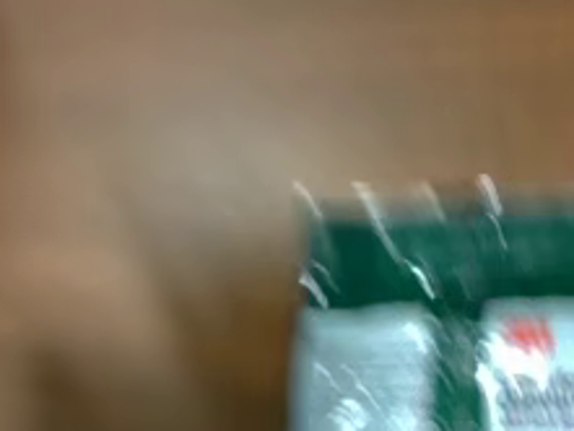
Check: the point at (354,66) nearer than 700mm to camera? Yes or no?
yes
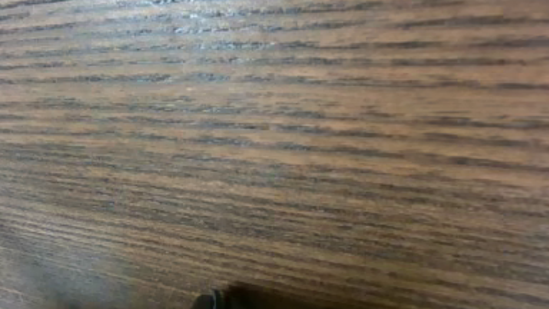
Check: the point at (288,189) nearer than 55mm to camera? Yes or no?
no
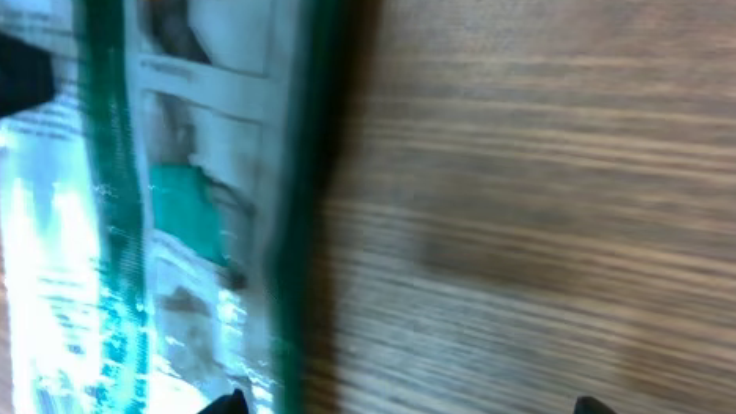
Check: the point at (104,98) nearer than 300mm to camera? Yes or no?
yes
